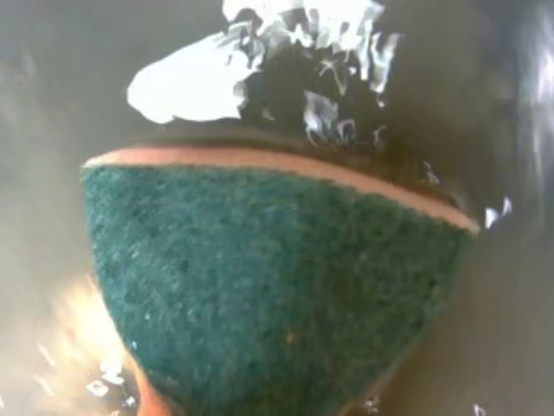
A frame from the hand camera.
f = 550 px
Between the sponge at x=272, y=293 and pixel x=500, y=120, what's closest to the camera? sponge at x=272, y=293
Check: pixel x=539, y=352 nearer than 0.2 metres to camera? yes
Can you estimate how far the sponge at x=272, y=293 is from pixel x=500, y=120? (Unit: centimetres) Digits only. 5.0
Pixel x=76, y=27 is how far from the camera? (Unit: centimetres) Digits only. 9.5
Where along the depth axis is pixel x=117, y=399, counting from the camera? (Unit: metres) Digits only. 0.103
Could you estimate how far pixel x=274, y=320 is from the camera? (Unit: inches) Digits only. 2.8
